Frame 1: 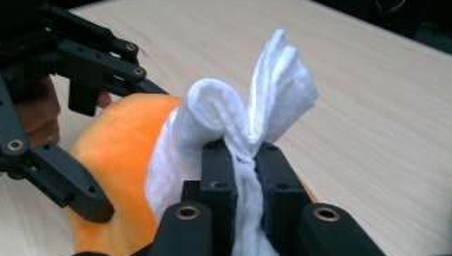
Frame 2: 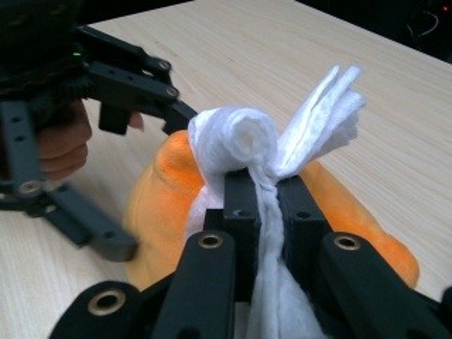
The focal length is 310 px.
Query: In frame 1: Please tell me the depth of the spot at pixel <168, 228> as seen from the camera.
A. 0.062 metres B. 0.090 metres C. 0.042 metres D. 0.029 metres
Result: A
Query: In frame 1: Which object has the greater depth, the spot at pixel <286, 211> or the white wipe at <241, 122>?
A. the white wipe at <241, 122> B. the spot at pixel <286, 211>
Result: A
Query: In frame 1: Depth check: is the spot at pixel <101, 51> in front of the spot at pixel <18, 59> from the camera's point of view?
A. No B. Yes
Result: A
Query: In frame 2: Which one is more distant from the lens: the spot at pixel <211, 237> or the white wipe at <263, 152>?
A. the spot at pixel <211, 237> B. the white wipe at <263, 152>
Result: B
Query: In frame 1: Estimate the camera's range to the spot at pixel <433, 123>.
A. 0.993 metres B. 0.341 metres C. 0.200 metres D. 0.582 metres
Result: B
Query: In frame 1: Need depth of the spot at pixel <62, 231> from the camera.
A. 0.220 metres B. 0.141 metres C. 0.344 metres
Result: A
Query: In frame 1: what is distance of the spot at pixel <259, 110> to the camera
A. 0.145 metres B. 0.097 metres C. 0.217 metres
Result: B
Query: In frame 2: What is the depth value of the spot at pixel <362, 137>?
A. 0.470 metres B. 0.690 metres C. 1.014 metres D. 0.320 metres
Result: D
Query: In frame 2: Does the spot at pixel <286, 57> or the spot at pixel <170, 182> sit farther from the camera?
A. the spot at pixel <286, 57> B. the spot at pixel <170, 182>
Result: A
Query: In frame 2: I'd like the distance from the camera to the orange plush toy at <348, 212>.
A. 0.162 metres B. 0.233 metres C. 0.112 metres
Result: C
